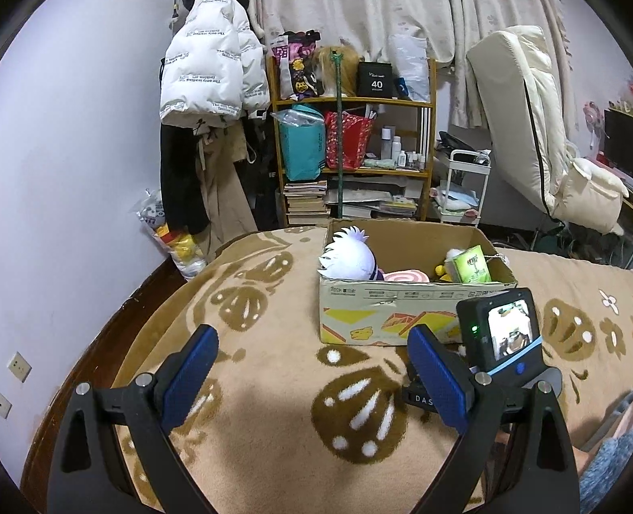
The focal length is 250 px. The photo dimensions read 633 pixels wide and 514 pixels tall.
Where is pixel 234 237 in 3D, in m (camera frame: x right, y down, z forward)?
(-0.397, -0.095, 1.149)

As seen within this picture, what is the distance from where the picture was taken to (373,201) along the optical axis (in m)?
1.14

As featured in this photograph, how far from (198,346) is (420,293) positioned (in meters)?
0.22

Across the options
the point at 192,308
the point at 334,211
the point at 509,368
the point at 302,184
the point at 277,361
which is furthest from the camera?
the point at 334,211

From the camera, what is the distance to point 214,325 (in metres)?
0.36

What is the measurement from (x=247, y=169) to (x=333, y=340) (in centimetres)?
101.5

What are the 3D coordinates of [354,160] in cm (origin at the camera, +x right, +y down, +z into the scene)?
(16.7, -41.7, 101.5)

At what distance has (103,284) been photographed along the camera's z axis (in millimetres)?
754

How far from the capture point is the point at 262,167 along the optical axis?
114.2cm

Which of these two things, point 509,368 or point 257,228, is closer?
point 509,368

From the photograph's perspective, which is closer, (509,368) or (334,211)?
(509,368)

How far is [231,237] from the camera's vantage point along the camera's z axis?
1.15 m

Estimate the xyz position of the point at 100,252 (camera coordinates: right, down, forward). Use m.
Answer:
(-0.881, -0.021, 0.724)

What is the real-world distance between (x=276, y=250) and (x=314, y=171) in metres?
0.62

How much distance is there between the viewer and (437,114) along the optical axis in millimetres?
1057

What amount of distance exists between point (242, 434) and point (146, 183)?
1130mm

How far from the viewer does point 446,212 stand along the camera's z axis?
93.7cm

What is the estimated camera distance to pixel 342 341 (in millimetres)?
304

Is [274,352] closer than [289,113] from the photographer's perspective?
Yes

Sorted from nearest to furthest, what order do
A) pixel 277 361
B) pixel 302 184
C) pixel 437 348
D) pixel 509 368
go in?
pixel 437 348, pixel 509 368, pixel 277 361, pixel 302 184

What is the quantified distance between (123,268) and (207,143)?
66.3 cm

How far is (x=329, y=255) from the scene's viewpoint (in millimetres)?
253

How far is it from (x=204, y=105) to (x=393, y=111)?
3.125ft
